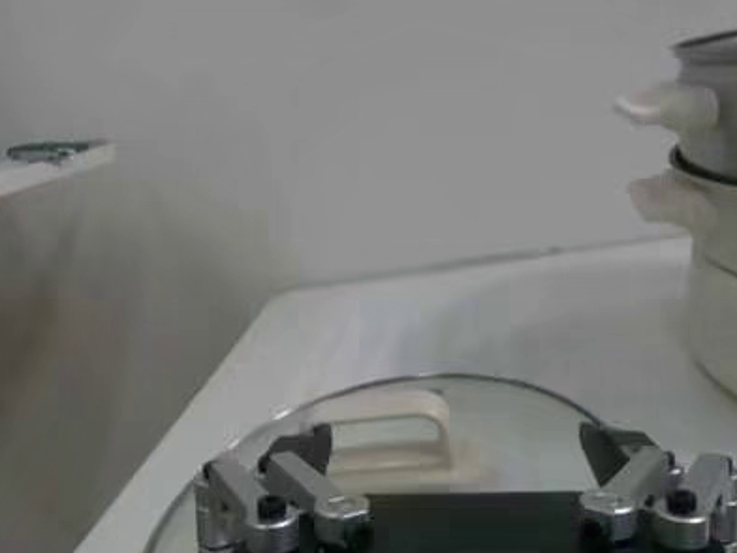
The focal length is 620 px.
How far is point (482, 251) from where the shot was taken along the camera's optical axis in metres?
0.722

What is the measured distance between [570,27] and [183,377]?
64.0 centimetres

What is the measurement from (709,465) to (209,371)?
29.21 inches

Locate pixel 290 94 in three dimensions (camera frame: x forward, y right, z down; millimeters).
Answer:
(701, -85, -201)

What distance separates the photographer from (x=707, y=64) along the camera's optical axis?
0.327 m

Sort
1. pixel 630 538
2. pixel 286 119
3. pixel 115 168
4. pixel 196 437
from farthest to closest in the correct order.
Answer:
pixel 115 168 → pixel 286 119 → pixel 196 437 → pixel 630 538

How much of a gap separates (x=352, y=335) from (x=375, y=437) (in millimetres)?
235

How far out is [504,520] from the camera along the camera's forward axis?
16.1 cm

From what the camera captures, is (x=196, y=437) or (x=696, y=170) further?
(x=196, y=437)

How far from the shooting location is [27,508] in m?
0.972

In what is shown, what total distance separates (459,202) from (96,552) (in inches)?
19.35

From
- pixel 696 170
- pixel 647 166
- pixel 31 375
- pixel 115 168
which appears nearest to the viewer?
pixel 696 170

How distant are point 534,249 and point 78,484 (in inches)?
29.29

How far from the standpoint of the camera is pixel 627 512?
0.147 meters

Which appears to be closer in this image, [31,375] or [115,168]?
[115,168]

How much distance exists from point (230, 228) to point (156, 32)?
228 mm

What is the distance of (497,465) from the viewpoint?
14.56 inches

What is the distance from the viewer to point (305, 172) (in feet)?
2.388

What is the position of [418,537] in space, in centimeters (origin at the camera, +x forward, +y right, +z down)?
(15.7, 1.3, 6.7)

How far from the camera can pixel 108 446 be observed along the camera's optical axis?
0.908m

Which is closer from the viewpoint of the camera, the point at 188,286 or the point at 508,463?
the point at 508,463

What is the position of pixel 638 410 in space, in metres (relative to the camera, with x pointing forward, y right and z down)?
(0.393, 0.179, 0.089)

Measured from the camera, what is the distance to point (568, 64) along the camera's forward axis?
63.7cm
